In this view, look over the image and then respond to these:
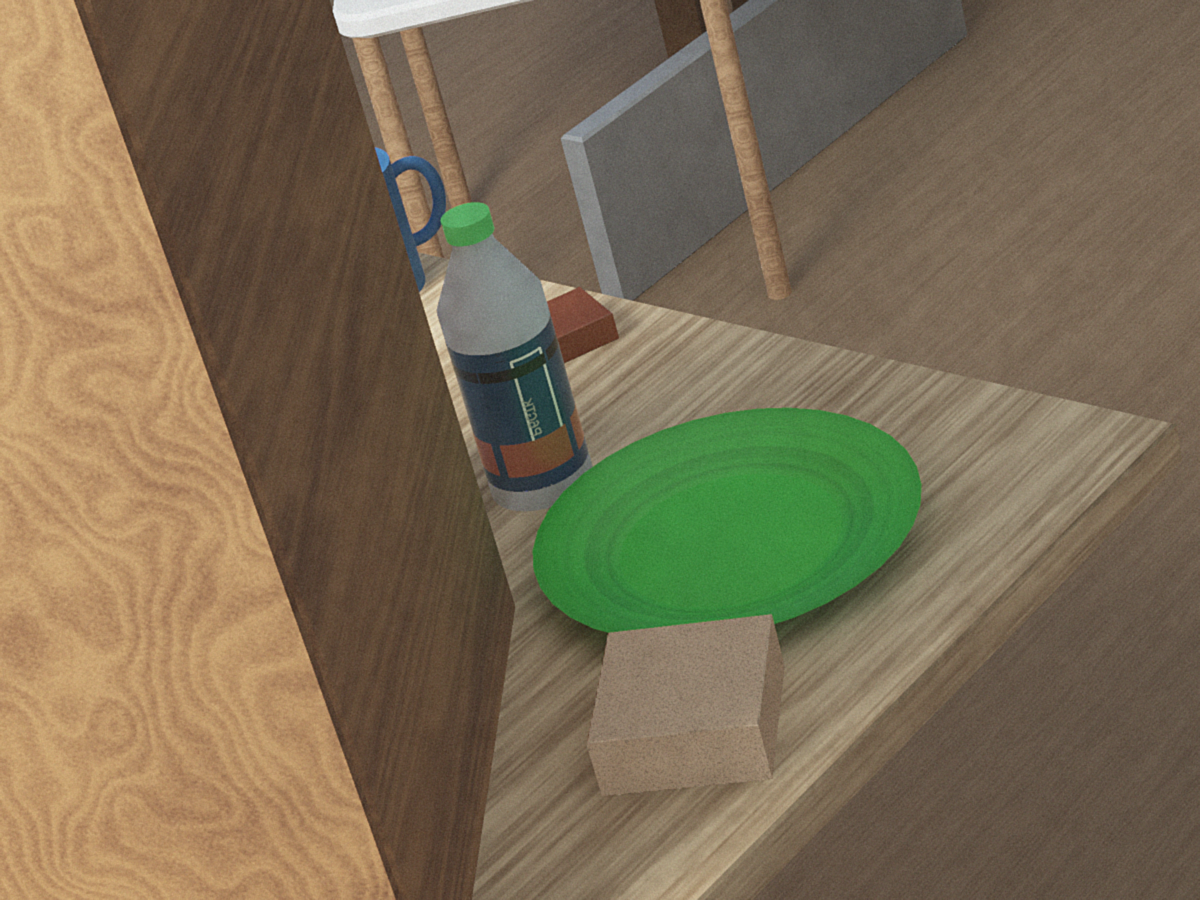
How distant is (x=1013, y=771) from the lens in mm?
2490

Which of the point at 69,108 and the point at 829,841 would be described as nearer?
the point at 69,108

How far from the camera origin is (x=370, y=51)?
3101 millimetres

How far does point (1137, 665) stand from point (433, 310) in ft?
2.852

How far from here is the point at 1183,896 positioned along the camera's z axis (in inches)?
90.99

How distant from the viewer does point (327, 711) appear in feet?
4.216

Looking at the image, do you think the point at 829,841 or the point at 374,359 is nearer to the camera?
the point at 374,359

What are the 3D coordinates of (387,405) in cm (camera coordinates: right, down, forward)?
(-11.0, -2.3, 146.5)

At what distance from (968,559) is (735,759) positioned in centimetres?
21.5

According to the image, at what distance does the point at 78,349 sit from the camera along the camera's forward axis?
3.895 feet

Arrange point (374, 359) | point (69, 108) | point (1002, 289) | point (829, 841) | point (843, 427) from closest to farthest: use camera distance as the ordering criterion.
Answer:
point (69, 108) < point (374, 359) < point (843, 427) < point (829, 841) < point (1002, 289)

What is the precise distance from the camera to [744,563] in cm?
166.5

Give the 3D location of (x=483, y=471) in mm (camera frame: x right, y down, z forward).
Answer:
(-75, 14, 1827)

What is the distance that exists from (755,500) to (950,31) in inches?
83.23

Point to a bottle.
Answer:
[508, 367]

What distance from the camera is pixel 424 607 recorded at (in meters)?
1.474

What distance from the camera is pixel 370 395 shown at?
143.5 centimetres

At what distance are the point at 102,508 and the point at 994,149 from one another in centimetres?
237.7
